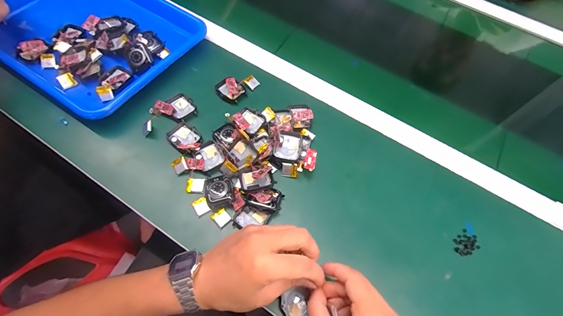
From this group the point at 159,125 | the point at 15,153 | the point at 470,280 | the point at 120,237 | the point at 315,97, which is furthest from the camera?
the point at 120,237

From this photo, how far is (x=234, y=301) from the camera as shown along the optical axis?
0.849ft

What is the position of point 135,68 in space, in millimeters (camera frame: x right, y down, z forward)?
(-228, -141, 439)

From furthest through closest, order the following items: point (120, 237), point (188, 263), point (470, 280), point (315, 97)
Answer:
point (120, 237)
point (315, 97)
point (470, 280)
point (188, 263)

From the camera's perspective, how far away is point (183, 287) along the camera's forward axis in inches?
10.63

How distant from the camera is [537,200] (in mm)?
402

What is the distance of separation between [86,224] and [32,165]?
166 mm

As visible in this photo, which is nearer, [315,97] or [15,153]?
[315,97]

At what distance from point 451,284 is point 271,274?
0.239 metres

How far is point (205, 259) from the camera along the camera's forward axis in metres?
0.289

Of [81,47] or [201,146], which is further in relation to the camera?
[81,47]

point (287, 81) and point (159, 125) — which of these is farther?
point (287, 81)

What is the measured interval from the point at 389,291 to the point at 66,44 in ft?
1.928

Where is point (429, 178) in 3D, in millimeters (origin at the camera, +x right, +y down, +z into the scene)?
(212, 29, 403)

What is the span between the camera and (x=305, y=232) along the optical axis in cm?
27.3

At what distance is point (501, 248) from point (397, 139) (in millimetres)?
195

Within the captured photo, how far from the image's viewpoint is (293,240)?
0.269m

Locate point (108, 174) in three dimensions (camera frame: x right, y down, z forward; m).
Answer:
(-0.229, 0.022, 0.374)

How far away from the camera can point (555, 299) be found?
353 mm

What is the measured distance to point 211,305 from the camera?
268 millimetres

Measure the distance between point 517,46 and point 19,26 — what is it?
1.386 m

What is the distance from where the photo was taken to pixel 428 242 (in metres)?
0.363

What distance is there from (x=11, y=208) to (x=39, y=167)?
3.34 inches
